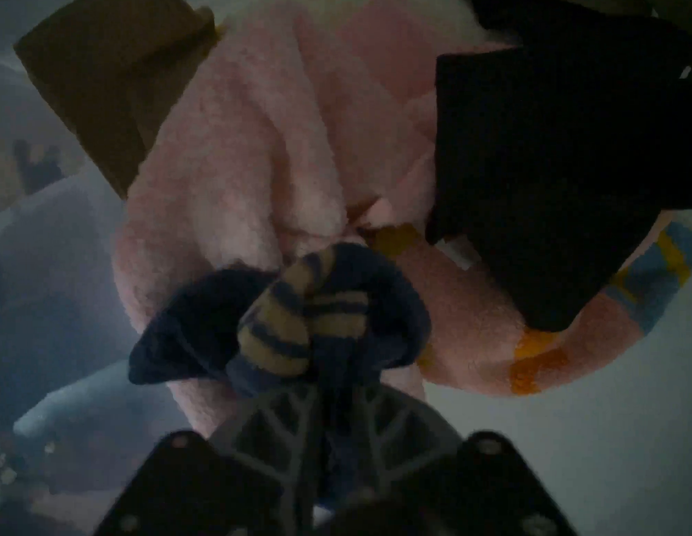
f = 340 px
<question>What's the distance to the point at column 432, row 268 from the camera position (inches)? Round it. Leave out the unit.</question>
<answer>7</answer>
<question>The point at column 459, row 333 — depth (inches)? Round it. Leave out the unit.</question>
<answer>7</answer>
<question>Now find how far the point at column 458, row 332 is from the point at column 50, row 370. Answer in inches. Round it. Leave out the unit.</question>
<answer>11</answer>
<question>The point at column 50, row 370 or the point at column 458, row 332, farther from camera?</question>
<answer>point at column 50, row 370</answer>
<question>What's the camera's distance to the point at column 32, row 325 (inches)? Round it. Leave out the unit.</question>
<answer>8</answer>
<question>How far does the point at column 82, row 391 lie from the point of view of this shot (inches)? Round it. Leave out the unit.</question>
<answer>8</answer>
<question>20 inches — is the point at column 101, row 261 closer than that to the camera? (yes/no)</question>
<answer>yes</answer>
